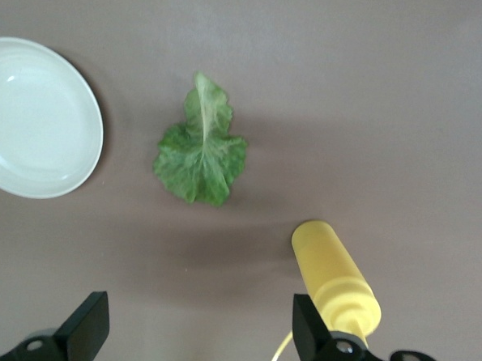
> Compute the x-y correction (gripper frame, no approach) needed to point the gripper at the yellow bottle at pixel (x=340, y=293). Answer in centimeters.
12.5 cm to the right, 5.9 cm down
